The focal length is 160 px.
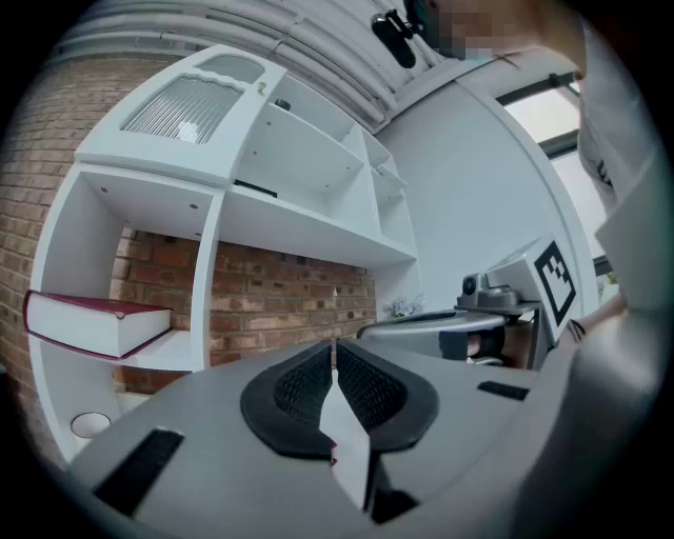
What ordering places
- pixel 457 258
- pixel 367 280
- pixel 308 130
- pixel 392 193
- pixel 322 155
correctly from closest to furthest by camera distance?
pixel 308 130
pixel 322 155
pixel 457 258
pixel 392 193
pixel 367 280

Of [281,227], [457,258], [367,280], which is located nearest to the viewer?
[281,227]

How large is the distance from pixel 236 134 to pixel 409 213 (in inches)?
29.67

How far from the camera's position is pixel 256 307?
478 millimetres

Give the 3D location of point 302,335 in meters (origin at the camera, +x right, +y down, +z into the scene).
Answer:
(-0.122, 0.259, 0.559)

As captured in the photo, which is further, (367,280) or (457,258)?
(367,280)

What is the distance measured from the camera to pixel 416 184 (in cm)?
75.8

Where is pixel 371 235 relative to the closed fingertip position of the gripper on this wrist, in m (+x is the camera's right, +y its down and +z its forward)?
(0.093, -0.141, 0.328)

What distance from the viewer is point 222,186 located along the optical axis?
0.662ft

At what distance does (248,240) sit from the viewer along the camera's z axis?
1.328 ft

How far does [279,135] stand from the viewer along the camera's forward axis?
0.390m

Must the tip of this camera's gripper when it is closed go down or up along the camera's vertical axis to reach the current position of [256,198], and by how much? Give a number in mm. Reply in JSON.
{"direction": "up", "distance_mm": 169}

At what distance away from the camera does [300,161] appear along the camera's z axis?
50.1cm

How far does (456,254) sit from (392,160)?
2.062 ft

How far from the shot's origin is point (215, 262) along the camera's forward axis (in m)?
0.422

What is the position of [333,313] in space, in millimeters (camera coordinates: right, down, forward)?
(-9, 204, 672)

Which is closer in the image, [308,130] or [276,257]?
[308,130]

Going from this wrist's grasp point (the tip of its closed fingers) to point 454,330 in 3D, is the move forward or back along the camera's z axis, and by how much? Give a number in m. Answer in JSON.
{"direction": "back", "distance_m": 0.028}

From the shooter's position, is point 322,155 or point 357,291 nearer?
point 322,155

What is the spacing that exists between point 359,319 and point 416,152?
3.572 ft

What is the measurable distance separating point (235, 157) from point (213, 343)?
0.478 meters

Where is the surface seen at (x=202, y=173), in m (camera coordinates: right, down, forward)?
(-0.194, -0.137, 0.172)

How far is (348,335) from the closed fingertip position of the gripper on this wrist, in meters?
0.649

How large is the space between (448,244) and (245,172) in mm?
826

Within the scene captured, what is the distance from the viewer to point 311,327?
0.590m

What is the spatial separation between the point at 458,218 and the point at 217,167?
0.816 metres

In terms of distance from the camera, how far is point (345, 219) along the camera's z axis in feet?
1.869
